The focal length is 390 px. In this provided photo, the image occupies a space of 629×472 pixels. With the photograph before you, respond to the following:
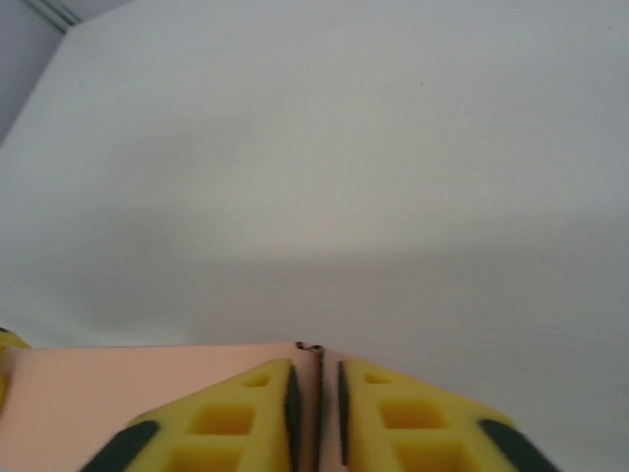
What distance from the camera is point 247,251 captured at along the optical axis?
0.828 feet

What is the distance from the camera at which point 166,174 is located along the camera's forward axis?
33.1 cm

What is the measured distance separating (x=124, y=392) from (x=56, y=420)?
0.093 feet

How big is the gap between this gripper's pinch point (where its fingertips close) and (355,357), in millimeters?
105

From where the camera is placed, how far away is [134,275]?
0.298 meters

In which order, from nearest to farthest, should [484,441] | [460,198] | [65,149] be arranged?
1. [484,441]
2. [460,198]
3. [65,149]

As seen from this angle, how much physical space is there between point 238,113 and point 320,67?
0.078 metres

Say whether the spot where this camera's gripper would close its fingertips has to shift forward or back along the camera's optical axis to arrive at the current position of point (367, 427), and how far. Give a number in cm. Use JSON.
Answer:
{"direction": "back", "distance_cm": 3.1}

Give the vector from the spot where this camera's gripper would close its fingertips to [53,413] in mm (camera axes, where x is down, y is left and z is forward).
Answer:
(22, 86, 29)

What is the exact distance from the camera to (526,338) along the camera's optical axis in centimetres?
16.0

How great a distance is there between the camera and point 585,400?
143 millimetres

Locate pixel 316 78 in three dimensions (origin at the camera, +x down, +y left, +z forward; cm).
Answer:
(-11.9, 0.0, 28.9)

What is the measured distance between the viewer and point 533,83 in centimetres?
20.5

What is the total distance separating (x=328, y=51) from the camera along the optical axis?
29.4cm

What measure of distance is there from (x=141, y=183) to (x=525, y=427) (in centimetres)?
33.3

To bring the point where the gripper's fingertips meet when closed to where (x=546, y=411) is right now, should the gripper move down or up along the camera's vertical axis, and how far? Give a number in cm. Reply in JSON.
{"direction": "down", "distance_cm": 3.2}

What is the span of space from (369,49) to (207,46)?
18.9cm

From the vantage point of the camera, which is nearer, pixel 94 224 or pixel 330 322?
pixel 330 322

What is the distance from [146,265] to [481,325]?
0.241m

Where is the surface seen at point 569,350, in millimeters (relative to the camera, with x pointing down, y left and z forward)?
(46, -101, 151)

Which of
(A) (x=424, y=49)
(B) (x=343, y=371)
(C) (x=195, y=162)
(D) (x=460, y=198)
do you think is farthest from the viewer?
(C) (x=195, y=162)

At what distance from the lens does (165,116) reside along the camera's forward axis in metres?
0.370

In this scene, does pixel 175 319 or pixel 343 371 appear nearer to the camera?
pixel 343 371

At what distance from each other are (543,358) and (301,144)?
19.1cm

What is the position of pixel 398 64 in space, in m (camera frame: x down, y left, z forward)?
(-0.114, -0.055, 0.255)

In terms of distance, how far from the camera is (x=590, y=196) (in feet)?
0.558

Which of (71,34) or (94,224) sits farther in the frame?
(71,34)
